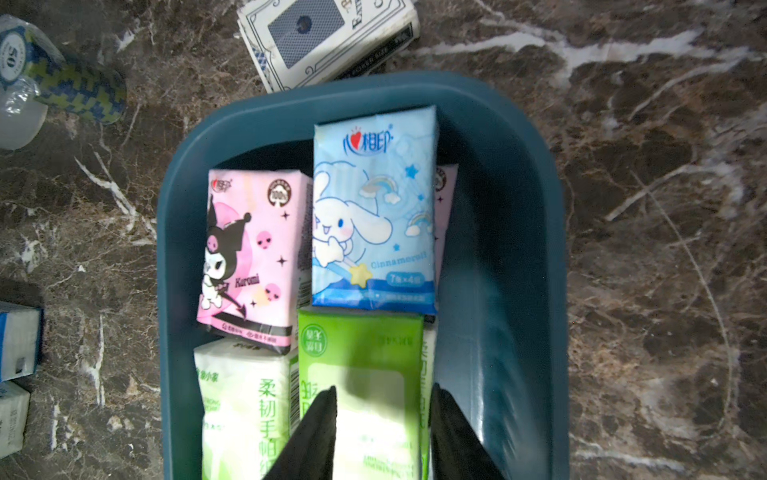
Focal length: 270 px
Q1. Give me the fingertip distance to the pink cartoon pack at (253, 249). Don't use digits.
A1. three inches

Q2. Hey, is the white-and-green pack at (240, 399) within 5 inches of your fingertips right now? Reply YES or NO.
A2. YES

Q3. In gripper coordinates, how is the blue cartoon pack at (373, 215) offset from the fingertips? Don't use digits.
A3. zero inches to the left / two inches up / one inch forward

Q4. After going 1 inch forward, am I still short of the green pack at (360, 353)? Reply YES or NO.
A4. NO

